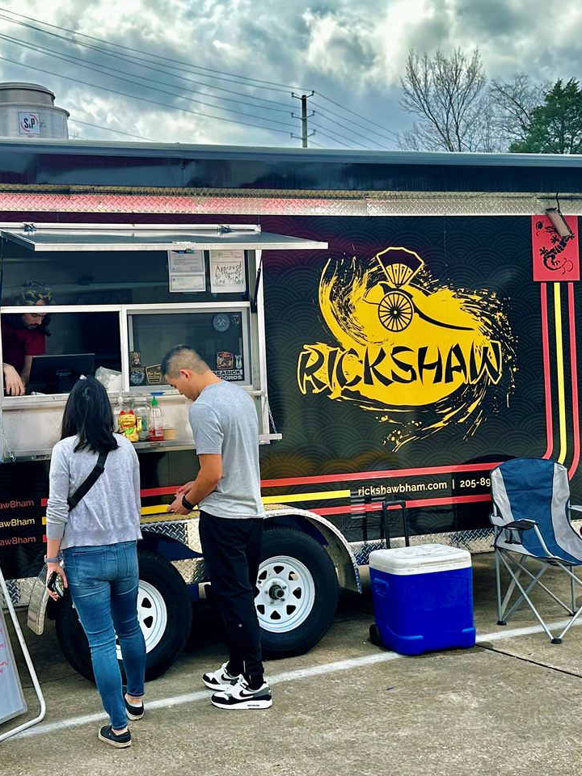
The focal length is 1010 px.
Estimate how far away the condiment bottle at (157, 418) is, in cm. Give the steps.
Endpoints: (154, 395), (156, 441)
Actual size ≈ 26.0 cm
Size in the image = √((156 − 154)² + (441 − 395)²) = 46 px
Depth = focal length × actual size ÷ size in the image = 1010 × 26.0 ÷ 46 = 570.9 cm
